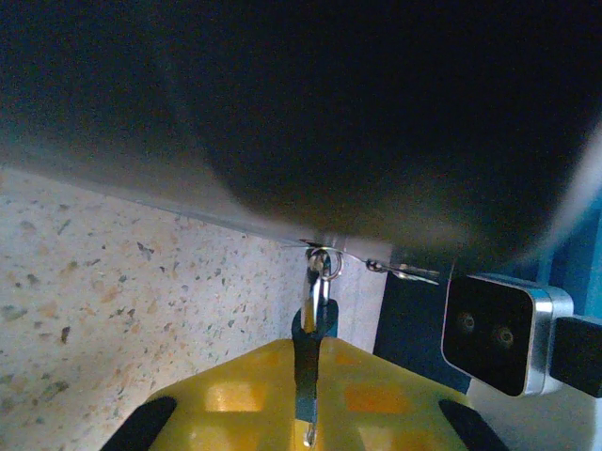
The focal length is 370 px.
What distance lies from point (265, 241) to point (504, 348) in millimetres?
106

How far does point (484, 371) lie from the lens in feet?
0.499

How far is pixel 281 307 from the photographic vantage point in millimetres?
190

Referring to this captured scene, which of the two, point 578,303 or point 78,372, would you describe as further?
point 578,303

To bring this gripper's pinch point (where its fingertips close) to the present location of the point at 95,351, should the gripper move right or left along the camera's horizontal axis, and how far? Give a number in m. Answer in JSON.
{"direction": "left", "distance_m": 0.049}

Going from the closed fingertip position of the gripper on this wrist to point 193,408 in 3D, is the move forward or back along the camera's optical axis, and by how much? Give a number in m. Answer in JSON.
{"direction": "back", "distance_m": 0.033}

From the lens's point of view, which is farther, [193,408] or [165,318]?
[165,318]

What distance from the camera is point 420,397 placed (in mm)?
63

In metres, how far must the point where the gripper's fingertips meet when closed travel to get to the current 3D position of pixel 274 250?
0.081

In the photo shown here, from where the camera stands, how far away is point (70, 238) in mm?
75

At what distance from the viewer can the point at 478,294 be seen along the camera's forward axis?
0.158 m

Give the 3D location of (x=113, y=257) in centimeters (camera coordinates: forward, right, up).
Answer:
(8.6, -4.4, -0.8)

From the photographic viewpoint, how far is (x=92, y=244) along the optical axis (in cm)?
8.0

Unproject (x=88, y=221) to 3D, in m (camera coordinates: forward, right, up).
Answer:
(0.078, -0.046, 0.001)

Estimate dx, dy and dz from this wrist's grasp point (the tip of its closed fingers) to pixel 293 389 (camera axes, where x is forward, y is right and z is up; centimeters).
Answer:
(-2.6, -0.3, 0.4)

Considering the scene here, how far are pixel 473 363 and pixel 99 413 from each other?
0.143m

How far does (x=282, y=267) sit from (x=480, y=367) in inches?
3.87

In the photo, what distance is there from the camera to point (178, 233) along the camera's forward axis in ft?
0.346

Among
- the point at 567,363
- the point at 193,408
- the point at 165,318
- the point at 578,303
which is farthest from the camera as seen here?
the point at 578,303

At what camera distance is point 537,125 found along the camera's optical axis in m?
0.039

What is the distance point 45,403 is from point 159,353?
0.033 m

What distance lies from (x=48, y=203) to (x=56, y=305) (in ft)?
0.070

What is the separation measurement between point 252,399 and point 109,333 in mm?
41

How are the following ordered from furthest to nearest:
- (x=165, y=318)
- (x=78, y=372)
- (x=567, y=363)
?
1. (x=567, y=363)
2. (x=165, y=318)
3. (x=78, y=372)

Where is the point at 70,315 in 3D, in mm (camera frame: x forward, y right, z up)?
(78, -49, -19)

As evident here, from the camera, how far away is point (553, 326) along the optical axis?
0.129 meters
